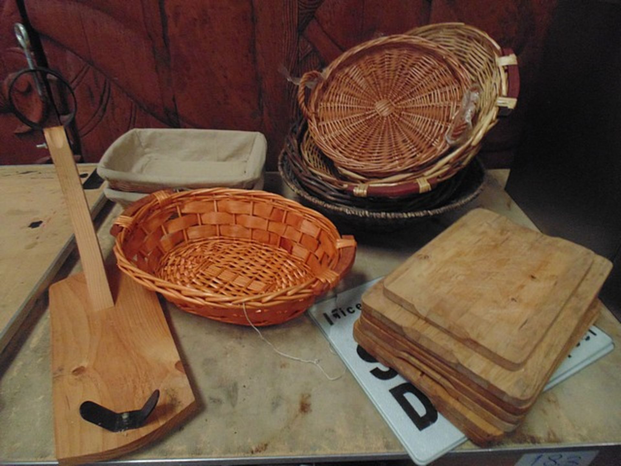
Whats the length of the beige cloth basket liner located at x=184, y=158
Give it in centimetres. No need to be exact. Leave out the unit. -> 31
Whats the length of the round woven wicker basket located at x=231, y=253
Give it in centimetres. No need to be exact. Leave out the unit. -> 36
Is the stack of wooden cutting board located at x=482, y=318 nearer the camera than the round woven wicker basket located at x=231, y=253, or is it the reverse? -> stack of wooden cutting board
